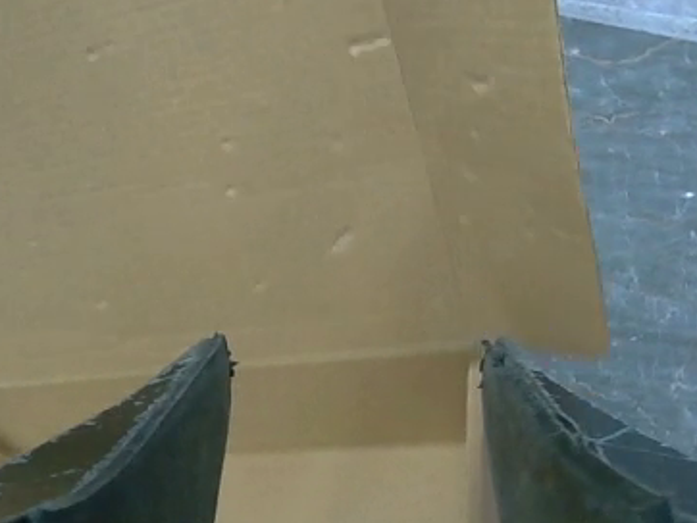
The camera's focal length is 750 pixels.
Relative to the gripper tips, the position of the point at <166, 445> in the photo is lower.
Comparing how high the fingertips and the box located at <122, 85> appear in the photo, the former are lower.
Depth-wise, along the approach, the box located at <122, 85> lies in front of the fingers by 4.2 in.
